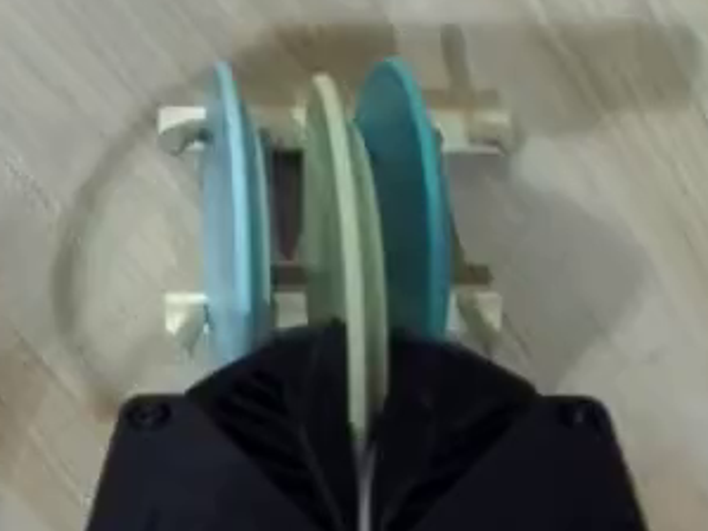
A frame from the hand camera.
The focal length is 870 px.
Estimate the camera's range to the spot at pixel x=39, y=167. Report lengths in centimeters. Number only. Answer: 32.2
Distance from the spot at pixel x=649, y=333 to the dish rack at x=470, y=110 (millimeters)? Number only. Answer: 117
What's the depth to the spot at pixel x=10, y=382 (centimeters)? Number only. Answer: 33.8
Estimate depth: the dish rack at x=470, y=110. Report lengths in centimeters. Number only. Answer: 32.5
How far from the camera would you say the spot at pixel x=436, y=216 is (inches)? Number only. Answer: 8.8
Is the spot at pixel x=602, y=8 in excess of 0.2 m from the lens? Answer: Yes.
